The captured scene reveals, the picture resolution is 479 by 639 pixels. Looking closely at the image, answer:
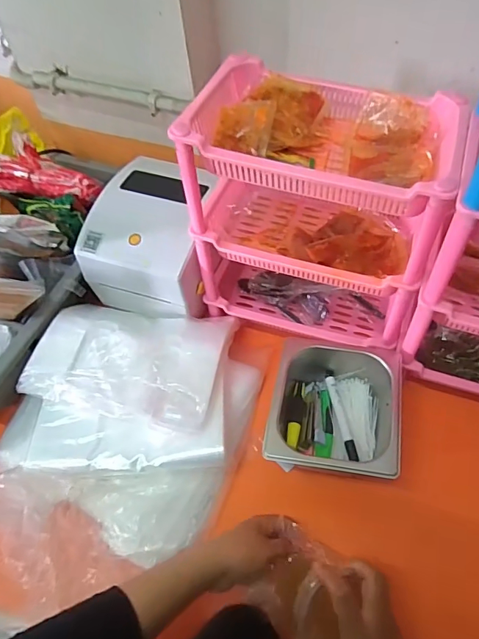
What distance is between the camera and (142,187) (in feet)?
2.37

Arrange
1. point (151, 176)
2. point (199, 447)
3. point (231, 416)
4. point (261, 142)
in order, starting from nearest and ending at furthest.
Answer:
point (261, 142)
point (199, 447)
point (231, 416)
point (151, 176)

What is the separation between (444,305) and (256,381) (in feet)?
0.97

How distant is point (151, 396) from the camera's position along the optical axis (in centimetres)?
57.6

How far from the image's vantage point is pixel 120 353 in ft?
2.08

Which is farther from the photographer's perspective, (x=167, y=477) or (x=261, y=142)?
(x=167, y=477)

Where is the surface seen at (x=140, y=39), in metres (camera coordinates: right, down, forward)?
(-0.139, -0.407, 0.696)

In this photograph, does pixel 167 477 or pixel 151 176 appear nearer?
pixel 167 477

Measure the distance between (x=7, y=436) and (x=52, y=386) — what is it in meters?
0.11

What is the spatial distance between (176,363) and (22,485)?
0.765 feet

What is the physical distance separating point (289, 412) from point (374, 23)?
1.864 feet

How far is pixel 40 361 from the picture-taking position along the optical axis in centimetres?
63.5

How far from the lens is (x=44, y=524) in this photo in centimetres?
53.8

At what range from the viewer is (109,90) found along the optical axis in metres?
0.76

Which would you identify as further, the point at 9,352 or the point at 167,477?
the point at 9,352

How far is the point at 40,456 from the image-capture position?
1.976 feet

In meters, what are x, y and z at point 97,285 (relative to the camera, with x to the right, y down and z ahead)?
(-0.214, -0.049, 0.725)

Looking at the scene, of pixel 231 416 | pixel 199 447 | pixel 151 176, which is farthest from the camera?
pixel 151 176

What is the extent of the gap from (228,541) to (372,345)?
0.34 meters

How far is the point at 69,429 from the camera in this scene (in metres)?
0.62

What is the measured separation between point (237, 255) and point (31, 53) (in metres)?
0.50

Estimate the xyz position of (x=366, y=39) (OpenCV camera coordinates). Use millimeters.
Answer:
(191, -409, 656)

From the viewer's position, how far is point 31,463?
1.915ft
